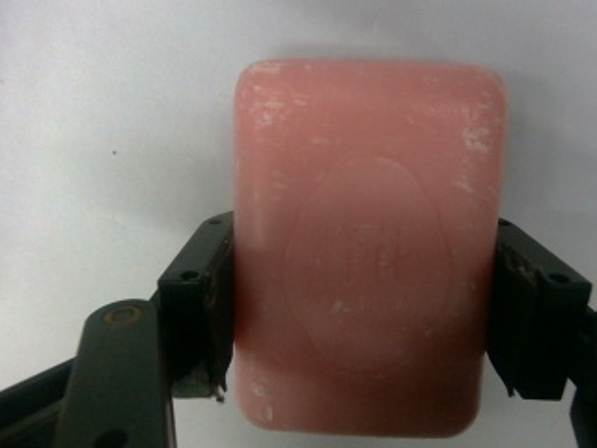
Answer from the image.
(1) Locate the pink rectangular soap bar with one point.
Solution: (x=366, y=243)
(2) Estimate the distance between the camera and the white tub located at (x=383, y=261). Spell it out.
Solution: No white tub in view
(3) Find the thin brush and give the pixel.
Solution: No thin brush in view
